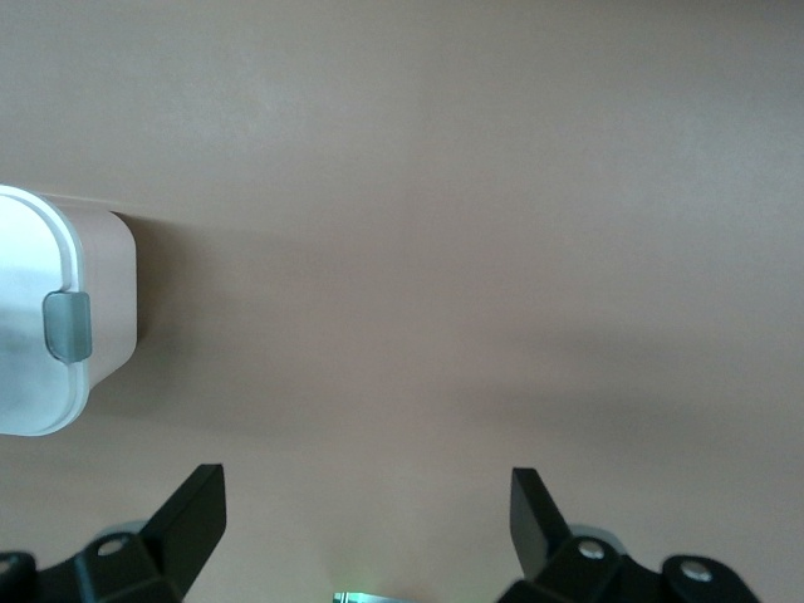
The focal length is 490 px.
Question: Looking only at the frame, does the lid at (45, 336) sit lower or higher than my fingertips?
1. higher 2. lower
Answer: 1

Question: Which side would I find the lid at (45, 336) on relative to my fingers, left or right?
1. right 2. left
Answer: 2

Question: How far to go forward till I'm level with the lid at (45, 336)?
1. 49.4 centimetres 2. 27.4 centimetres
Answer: 2

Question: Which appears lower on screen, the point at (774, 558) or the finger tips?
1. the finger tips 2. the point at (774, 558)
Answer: 2

